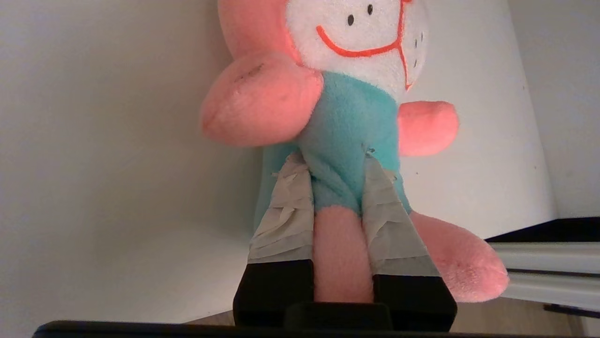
How far away from the viewer does the spot at (193, 252) sit? (Unit: centimeters) About 14.1cm
What is the depth value of the spot at (47, 296)? (Unit: centimeters) About 10.9cm
Guess how far the spot at (183, 217) is from the lens. (Unit: centimeters) About 14.2cm
